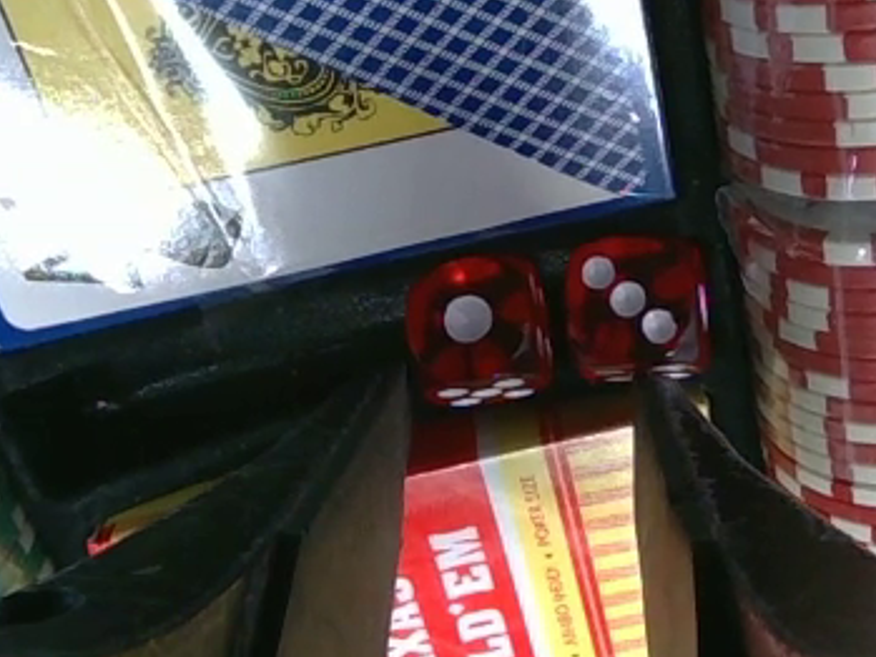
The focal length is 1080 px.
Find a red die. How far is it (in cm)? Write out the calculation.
Location: (475, 322)
Edge pixels: (468, 256), (488, 401)
Size in pixels = sqrt((488 - 468)**2 + (401 - 256)**2) = 146 px
Physical size ~ 2.0 cm
Depth = focal length * physical size / size in pixels = 1080 * 2.0 / 146 = 14.8 cm
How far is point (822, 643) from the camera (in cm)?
6.2
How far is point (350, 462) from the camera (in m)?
0.106
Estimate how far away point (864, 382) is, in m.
0.135
